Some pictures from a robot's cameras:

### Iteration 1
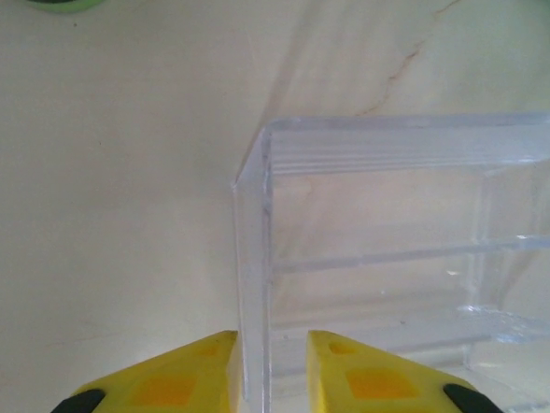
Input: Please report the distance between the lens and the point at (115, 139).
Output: 12.5 cm.

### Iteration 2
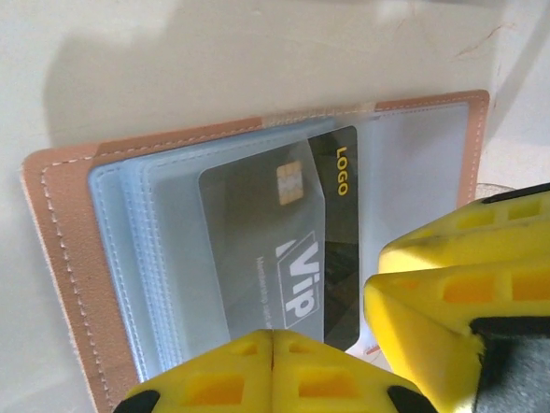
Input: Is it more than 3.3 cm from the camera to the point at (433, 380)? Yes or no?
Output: Yes.

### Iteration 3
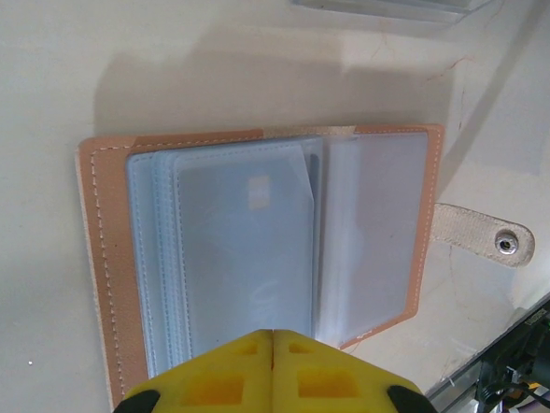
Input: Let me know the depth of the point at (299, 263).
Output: 13.6 cm.
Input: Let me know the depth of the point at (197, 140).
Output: 11.1 cm.
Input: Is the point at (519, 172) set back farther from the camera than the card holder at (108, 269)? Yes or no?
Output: Yes.

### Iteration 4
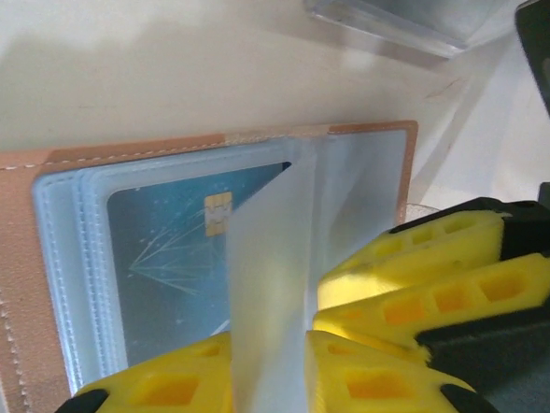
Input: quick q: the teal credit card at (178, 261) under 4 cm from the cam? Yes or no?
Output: No.
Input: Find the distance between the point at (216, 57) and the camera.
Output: 9.4 cm.
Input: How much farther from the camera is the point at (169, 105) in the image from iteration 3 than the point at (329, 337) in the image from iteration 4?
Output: 2.3 cm.
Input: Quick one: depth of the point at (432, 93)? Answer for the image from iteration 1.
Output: 14.3 cm.
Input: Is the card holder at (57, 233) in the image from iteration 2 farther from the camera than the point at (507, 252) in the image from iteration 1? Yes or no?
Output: No.
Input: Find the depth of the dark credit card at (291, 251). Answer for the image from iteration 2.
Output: 10.8 cm.
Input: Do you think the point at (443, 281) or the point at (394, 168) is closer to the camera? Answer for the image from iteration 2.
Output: The point at (443, 281).
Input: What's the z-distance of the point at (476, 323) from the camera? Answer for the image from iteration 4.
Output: 7.7 cm.
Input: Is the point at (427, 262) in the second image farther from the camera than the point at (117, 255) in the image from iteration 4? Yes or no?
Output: Yes.
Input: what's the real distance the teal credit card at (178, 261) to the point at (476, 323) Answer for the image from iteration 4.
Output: 6.8 cm.
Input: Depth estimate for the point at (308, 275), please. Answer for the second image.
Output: 11.5 cm.
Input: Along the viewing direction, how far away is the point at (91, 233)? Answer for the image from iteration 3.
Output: 9.6 cm.
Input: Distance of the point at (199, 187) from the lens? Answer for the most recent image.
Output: 8.8 cm.
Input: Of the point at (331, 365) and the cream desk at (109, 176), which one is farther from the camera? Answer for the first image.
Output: The cream desk at (109, 176).
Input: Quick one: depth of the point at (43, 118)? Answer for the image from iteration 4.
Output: 7.2 cm.
